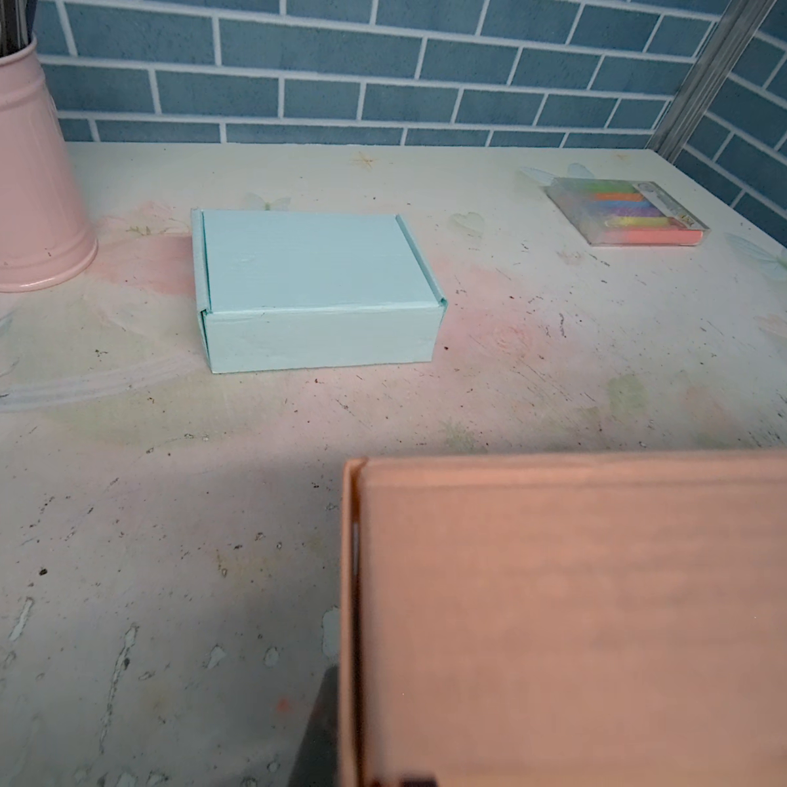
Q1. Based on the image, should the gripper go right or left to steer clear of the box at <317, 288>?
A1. right

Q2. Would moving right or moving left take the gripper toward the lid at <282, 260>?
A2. left

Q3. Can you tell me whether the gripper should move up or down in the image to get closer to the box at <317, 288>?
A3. up

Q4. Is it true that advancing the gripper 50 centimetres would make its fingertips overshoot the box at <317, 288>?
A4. yes

